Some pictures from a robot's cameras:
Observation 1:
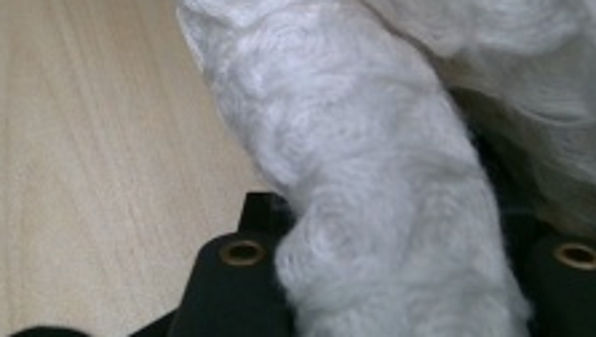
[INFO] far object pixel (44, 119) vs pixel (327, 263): Pixel (44, 119).
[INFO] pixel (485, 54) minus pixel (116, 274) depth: -7 cm.
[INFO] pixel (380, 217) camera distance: 7 cm.
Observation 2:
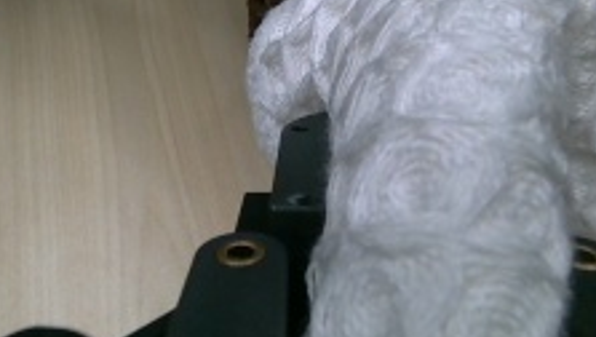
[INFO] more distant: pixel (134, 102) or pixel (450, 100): Pixel (134, 102).
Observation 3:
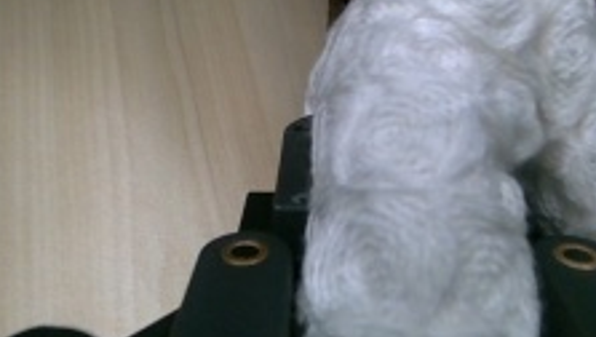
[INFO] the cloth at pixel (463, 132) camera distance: 7 cm.
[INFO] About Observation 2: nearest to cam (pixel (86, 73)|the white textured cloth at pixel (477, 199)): The white textured cloth at pixel (477, 199).
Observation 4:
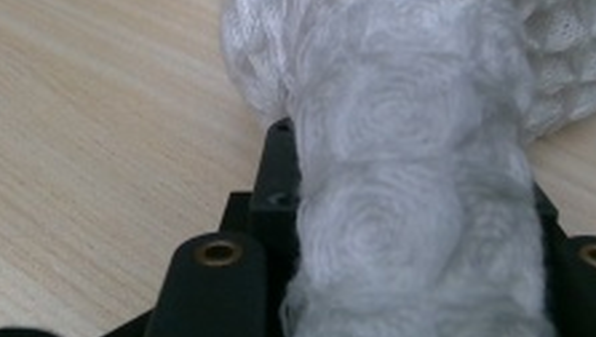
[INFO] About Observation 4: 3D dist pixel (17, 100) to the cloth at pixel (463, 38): 11 cm.
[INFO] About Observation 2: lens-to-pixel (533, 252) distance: 6 cm.
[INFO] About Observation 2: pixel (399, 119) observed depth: 7 cm.
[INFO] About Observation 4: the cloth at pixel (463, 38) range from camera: 7 cm.
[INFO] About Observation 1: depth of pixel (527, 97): 8 cm.
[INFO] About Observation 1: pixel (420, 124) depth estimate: 7 cm.
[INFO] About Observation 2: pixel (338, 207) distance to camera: 7 cm.
